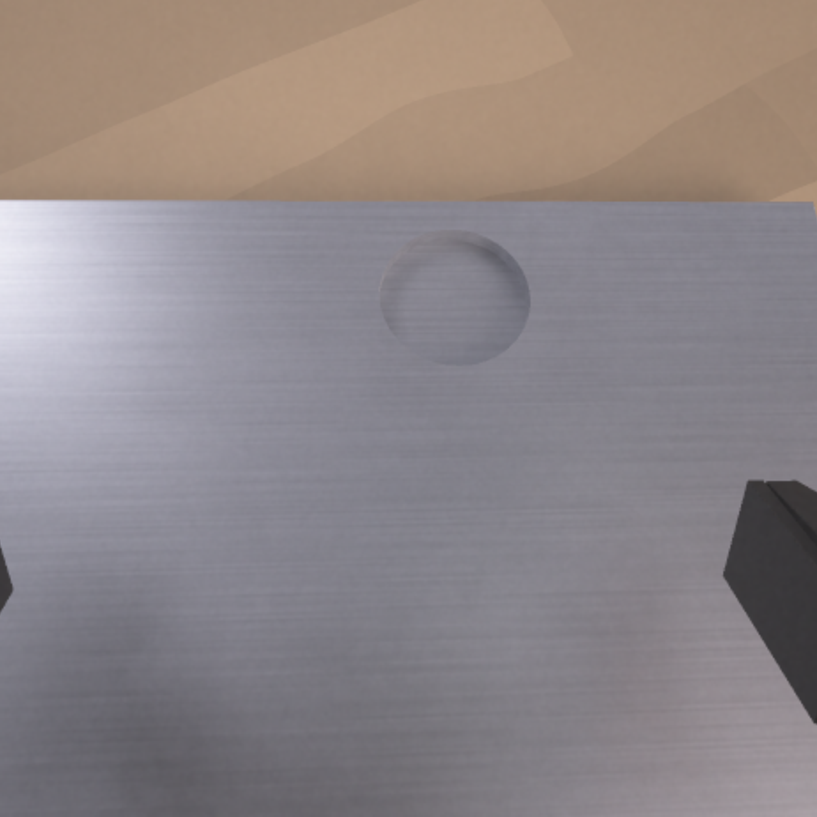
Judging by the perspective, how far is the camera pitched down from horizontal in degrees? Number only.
71
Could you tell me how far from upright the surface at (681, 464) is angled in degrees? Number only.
90
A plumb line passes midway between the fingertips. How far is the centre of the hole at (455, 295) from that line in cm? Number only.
5.3
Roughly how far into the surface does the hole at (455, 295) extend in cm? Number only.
0.4
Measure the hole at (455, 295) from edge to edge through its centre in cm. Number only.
2.9
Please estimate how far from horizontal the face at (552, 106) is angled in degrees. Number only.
0
